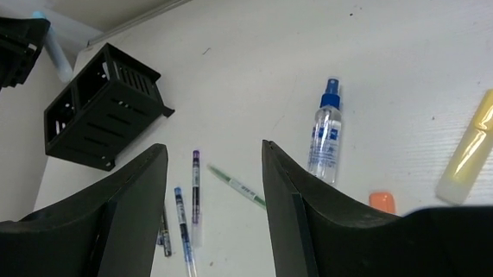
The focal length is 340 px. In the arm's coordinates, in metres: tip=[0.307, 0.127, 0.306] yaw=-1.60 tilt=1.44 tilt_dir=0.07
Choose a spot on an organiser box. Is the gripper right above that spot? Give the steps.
Organiser box: at (103, 110)
Going straight down, the gripper lands at: (385, 237)
Error right in the image: about -0.349 m
Error up in the image: about 0.213 m
Image right, in the arm's axes = (cos(yaw), sin(yaw)) = (cos(-1.60), sin(-1.60)) = (-0.029, -1.000)
Image up, in the arm's axes = (-sin(yaw), cos(yaw)) = (1.000, -0.029)
Move = error right * image right + error up * image up = -0.349 * (-0.029, -1.000) + 0.213 * (1.000, -0.029) = (0.223, 0.343) m
Goal = tip + move = (0.307, 0.127) + (0.223, 0.343) = (0.530, 0.470) m
Length of the move = sqrt(0.223^2 + 0.343^2) = 0.409 m
Lined up (within 0.02 m)? 0.409 >= 0.02, so no
